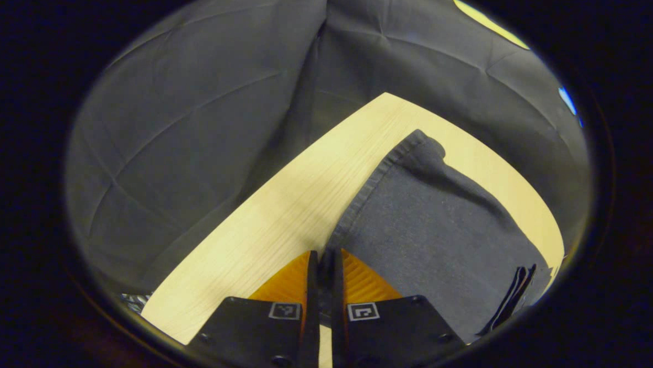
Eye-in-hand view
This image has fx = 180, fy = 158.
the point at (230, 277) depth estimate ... 14 centimeters.
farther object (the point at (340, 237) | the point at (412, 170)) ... The point at (412, 170).
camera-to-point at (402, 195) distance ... 20 centimeters.
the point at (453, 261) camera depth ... 15 centimeters.
